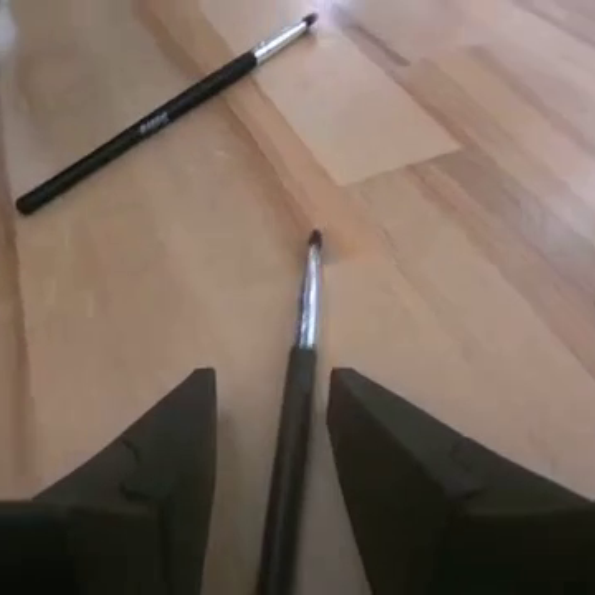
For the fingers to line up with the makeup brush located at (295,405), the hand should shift 2 mm to the right.
